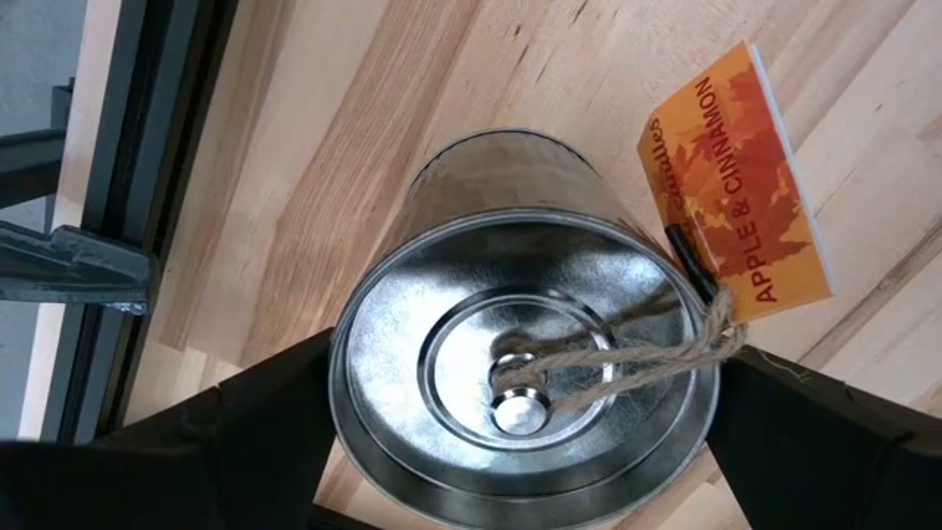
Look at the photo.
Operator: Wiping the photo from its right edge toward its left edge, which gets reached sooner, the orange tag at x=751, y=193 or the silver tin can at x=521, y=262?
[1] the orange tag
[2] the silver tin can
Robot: [1] the orange tag
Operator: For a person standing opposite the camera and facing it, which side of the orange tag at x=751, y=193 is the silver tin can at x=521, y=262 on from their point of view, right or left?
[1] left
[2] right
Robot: [2] right
